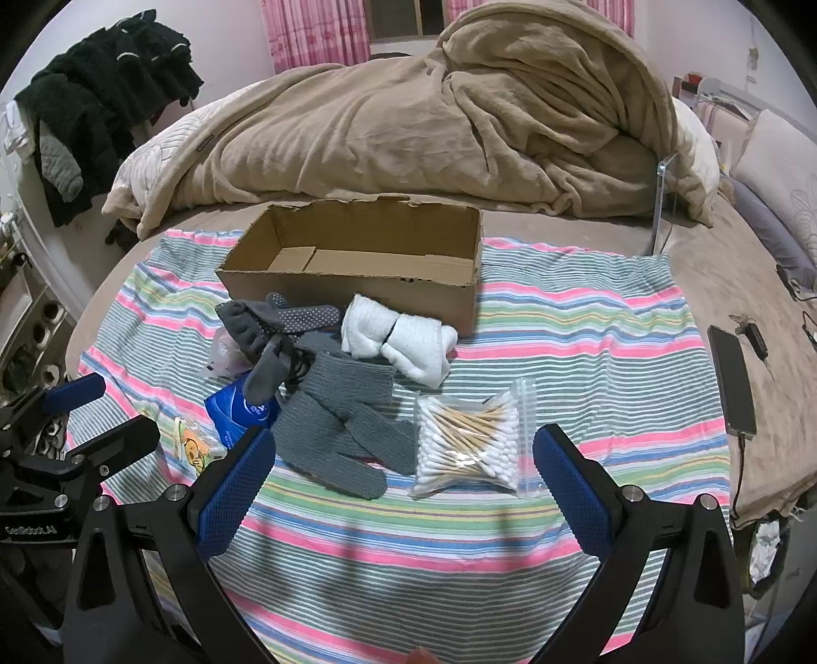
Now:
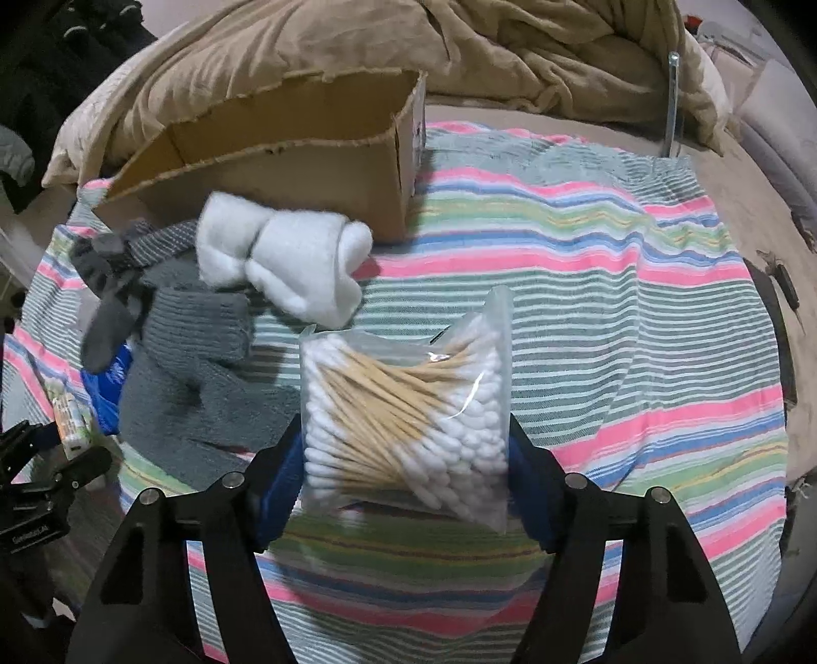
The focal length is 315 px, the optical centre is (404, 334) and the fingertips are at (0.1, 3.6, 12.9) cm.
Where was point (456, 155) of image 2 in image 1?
[497, 268]
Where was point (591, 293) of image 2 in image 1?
[578, 368]
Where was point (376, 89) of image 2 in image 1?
[448, 218]
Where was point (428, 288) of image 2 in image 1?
[484, 366]
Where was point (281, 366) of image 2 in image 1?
[400, 409]
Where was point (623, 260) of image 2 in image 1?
[601, 346]
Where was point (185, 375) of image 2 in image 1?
[342, 411]
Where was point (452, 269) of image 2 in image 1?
[498, 355]
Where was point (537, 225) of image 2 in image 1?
[549, 325]
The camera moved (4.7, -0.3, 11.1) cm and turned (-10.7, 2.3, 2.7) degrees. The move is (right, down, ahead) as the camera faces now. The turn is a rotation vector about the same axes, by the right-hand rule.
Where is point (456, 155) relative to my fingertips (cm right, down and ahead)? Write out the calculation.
Same point in image 1: (497, 268)
Lens distortion: too large to triangulate
Depth by eye ≈ 20.9 cm
Right of the camera ≈ 4.0 cm
Down from the camera ≈ -13.6 cm
Offset = (right, down, depth) - fingertips = (4.0, -13.6, 20.9) - (0.1, 3.6, 12.9) = (3.9, -17.2, 8.0) cm
Between the fingers? no
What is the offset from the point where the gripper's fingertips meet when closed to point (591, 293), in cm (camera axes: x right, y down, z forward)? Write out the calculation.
Same point in image 1: (578, 368)
Lens distortion: too large to triangulate
Depth by eye ≈ 13.5 cm
Right of the camera ≈ 9.3 cm
Down from the camera ≈ -2.0 cm
Offset = (right, down, depth) - fingertips = (9.3, -2.0, 13.5) - (0.1, 3.6, 12.9) = (9.2, -5.6, 0.6) cm
Between the fingers? no
